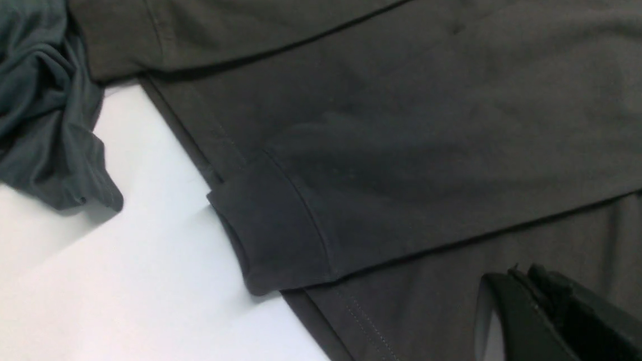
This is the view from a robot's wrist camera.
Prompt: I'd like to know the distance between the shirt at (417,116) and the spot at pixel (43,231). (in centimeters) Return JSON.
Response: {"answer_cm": 26.9}

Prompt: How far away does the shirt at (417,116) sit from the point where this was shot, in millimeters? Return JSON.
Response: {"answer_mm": 353}

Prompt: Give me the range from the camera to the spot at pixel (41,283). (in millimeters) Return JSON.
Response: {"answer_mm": 340}

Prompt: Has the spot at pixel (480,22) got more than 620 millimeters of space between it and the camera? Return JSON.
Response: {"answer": false}

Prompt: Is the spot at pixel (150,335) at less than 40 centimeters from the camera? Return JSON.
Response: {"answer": true}

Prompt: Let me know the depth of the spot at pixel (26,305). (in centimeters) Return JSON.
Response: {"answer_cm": 33.6}

